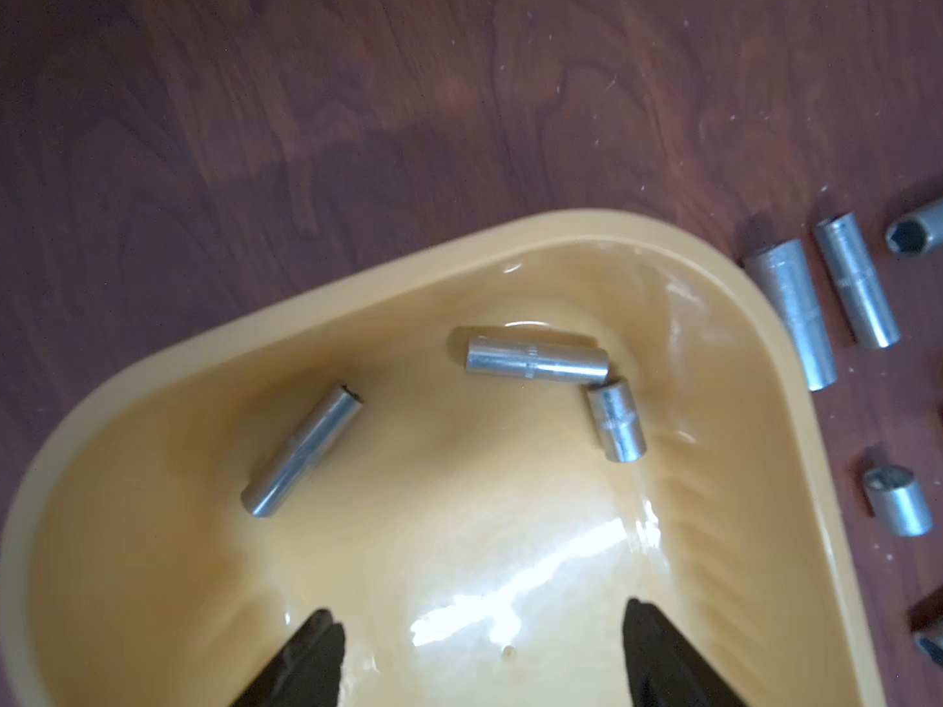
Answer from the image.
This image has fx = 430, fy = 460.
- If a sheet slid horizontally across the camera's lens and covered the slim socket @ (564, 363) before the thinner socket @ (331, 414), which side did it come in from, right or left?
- Right.
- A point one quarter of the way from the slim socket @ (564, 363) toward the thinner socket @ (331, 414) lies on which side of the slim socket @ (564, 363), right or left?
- Left.
